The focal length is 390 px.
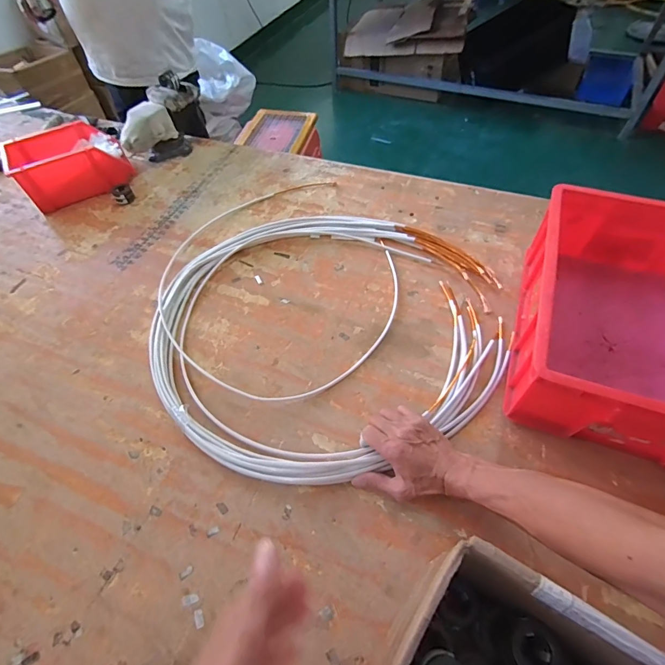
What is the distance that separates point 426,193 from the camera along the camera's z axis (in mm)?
906

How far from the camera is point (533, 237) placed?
30.80 inches

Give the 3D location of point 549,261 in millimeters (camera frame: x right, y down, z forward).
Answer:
(316, -103, 567)

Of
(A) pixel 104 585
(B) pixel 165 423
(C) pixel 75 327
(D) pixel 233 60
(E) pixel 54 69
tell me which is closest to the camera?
(A) pixel 104 585

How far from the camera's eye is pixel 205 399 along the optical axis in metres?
0.617

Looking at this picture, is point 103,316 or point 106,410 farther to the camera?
point 103,316

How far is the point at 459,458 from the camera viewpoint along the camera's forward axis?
510 millimetres

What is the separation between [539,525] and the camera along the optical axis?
14.86 inches

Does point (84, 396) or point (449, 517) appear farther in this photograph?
point (84, 396)

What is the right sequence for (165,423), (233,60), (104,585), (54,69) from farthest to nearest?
(233,60), (54,69), (165,423), (104,585)

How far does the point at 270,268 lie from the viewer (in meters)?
0.782

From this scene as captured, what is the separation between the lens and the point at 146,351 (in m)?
0.677

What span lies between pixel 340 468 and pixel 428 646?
8.32 inches

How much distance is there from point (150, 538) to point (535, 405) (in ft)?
1.777

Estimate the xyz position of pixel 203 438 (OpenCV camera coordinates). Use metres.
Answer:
(-0.188, 0.155, 0.563)

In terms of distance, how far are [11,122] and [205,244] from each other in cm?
90.7

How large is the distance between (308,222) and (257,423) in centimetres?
46.9

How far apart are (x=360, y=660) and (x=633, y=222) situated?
772mm

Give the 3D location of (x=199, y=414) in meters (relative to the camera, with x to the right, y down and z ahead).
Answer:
(-0.206, 0.125, 0.595)

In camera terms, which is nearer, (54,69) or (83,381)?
(83,381)

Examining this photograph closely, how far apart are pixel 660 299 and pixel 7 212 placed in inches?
54.94

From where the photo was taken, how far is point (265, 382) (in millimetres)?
633

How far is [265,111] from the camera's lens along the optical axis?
1558 mm
